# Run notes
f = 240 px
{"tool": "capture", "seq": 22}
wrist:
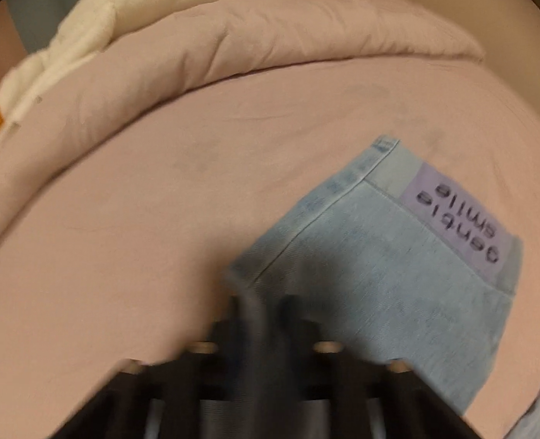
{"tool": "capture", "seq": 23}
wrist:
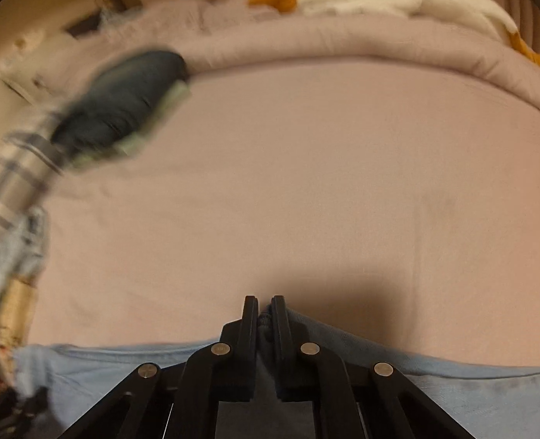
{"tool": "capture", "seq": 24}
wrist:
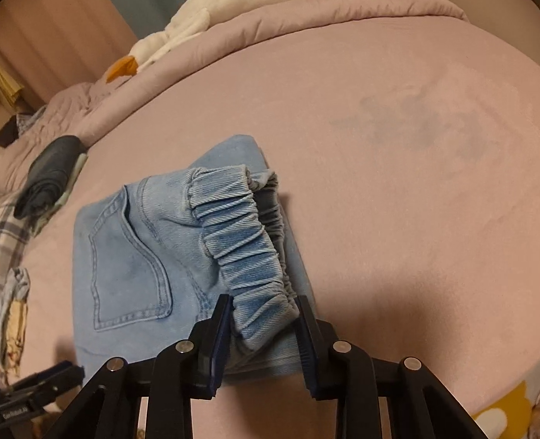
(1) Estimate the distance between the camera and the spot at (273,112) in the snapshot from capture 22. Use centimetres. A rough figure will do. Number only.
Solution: 19
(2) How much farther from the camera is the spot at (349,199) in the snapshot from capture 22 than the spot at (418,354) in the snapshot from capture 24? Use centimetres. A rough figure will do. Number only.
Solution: 5
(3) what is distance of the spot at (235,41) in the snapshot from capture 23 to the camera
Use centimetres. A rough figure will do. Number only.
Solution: 32
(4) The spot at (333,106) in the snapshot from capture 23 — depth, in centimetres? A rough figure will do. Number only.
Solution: 23
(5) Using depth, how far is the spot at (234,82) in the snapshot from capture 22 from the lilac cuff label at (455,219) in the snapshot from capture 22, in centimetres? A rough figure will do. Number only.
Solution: 24
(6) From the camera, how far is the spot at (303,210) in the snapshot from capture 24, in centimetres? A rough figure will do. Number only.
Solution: 17
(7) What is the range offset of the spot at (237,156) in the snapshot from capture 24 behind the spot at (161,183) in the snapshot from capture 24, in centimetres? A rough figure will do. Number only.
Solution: 5
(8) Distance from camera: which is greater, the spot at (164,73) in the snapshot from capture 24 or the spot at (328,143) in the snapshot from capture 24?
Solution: spot at (164,73) in the snapshot from capture 24
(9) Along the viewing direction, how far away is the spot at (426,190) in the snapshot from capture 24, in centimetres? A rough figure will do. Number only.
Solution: 14
